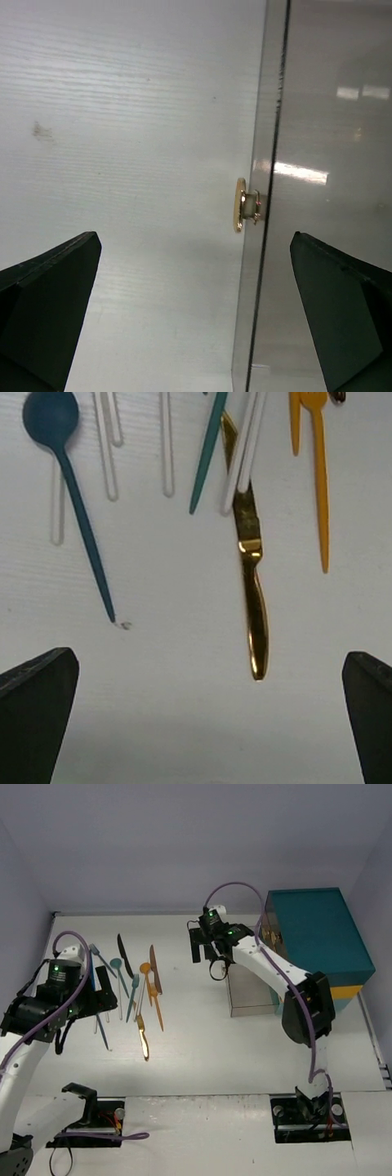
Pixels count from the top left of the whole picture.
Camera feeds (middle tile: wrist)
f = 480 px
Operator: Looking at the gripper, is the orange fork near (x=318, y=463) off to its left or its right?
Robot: right
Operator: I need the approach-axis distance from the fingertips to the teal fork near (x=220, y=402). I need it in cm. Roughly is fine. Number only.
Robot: 26
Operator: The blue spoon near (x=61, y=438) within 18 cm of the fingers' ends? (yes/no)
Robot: No.
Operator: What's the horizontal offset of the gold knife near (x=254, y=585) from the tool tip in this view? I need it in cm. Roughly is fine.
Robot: 3 right
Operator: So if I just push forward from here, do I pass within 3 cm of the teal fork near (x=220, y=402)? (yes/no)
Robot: No.
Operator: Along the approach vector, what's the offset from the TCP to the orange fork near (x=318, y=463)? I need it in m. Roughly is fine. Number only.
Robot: 0.25
